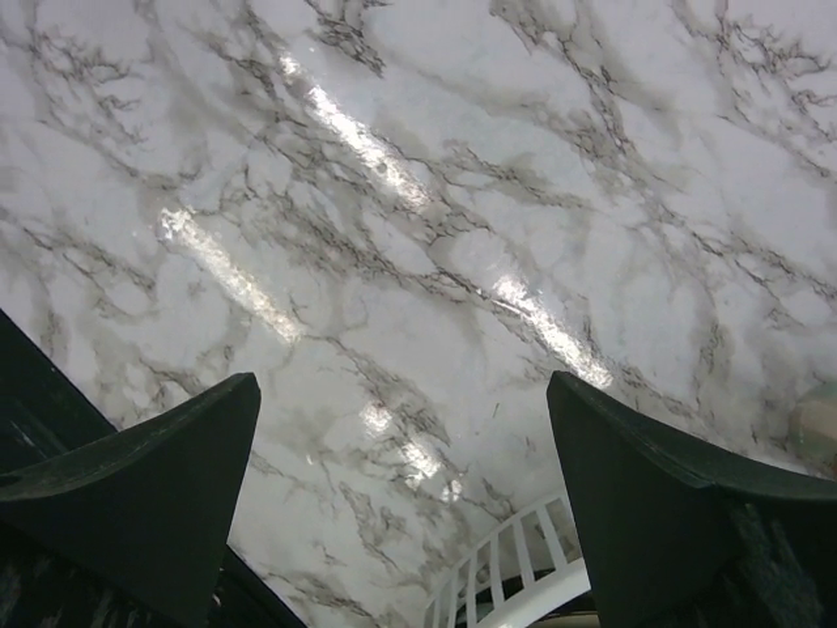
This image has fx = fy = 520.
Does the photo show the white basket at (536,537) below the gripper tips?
Yes.
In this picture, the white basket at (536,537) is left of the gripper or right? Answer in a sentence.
Relative to the end effector, the white basket at (536,537) falls on the right.
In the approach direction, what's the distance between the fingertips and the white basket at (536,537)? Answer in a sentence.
Moving straight along its axis, the tool tip reaches the level of the white basket at (536,537) after 40 mm.
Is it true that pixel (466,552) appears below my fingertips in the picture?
Yes.
